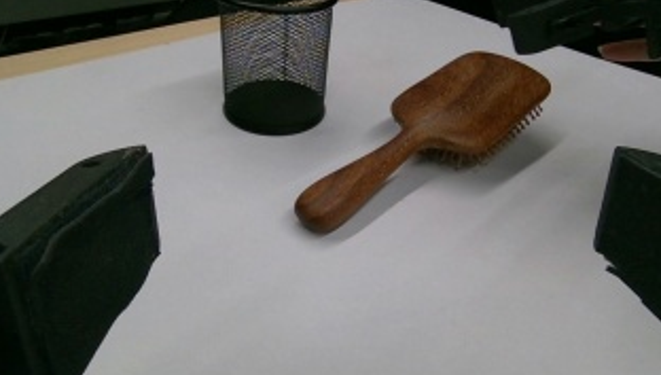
The distance from the camera to the point at [450, 66] is 14.3 in.
The z-distance from the camera to the point at [94, 268] is 2.9 in.
The point at [412, 280] appears at a camera distance of 9.9 in.
The point at [537, 189] is at a depth of 12.8 in.
The camera's distance to the point at [289, 236] comes out to 10.7 in.
